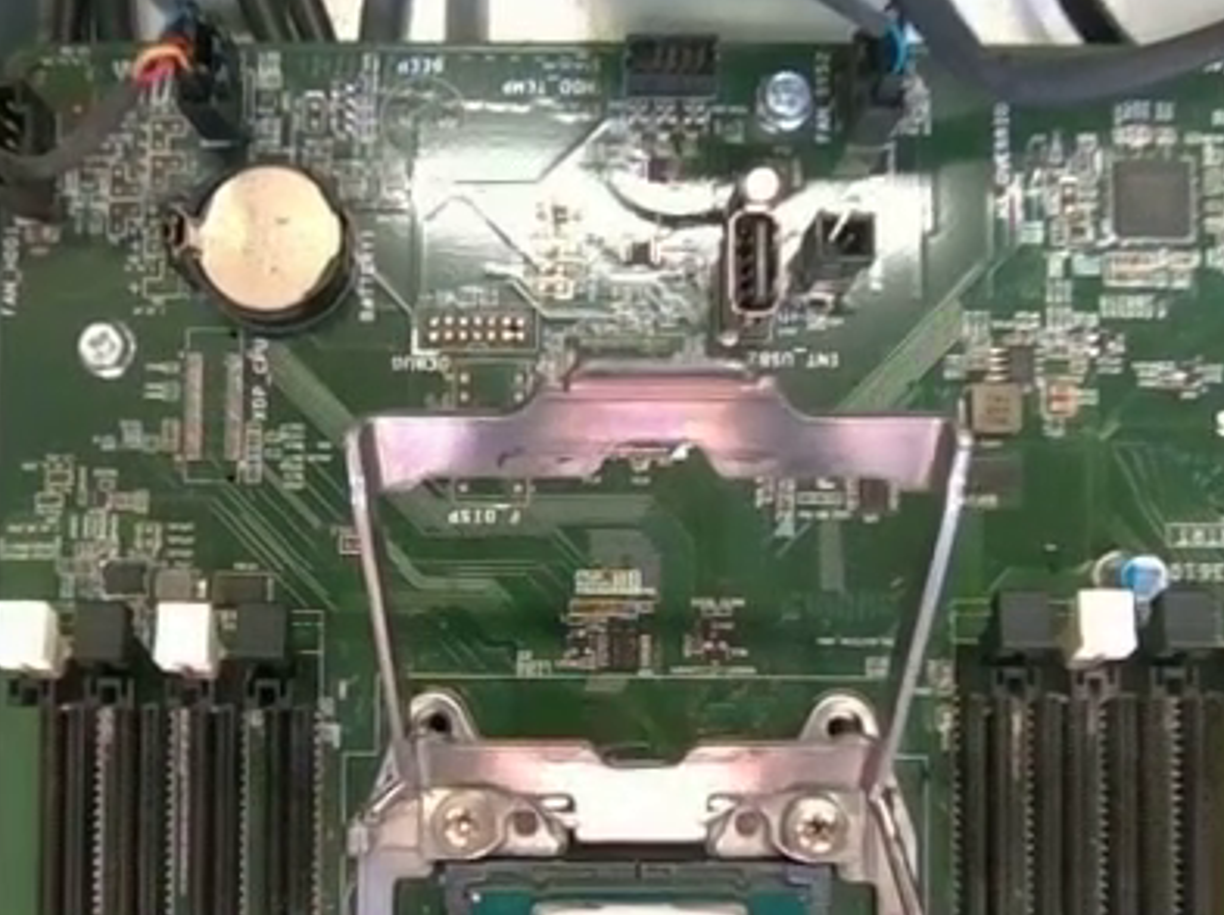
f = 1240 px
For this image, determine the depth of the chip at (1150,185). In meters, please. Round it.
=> 0.17
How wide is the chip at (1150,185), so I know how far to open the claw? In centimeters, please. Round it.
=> 1
